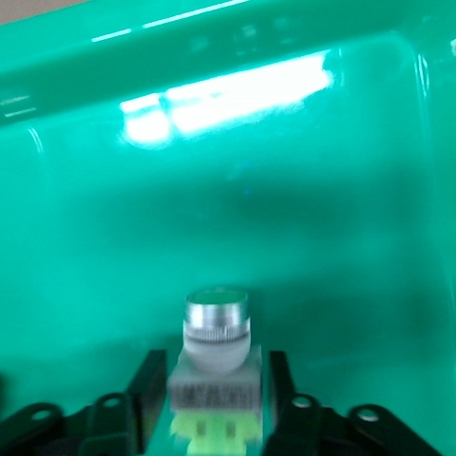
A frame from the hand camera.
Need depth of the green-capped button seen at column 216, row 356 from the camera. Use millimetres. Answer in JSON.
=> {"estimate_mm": 137}
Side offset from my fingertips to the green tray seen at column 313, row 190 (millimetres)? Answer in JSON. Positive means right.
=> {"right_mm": 40}
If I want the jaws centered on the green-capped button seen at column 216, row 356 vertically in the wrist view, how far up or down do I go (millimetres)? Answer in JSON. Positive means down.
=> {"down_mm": -18}
